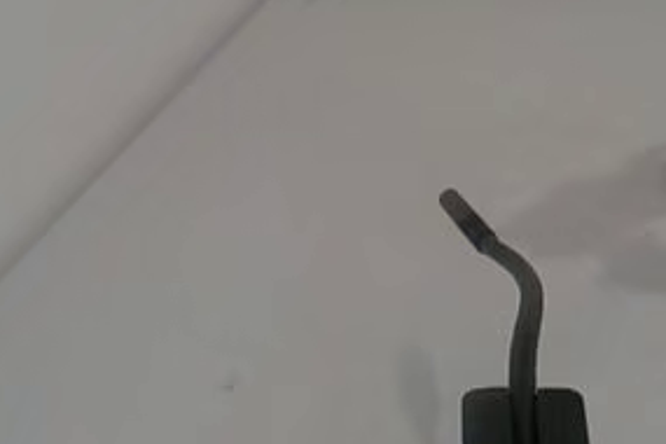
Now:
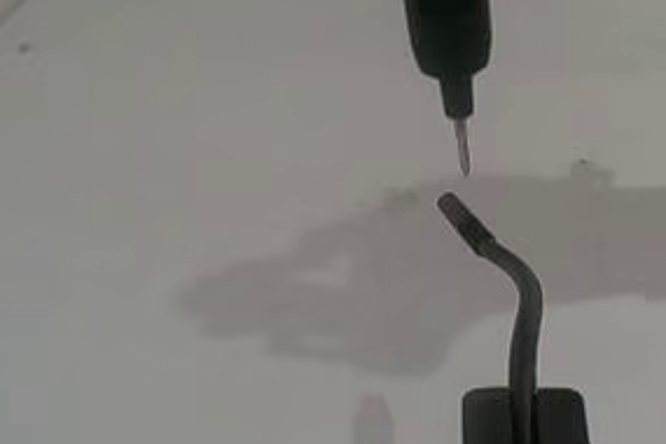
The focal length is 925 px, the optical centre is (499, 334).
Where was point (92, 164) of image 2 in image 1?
[404, 13]
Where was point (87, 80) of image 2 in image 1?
out of view
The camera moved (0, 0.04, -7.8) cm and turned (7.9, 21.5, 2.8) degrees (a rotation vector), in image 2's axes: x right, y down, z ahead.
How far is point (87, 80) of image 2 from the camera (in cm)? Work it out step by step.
Match in image 1: out of view, so can't triangulate
Estimated depth ≈ 57.9 cm
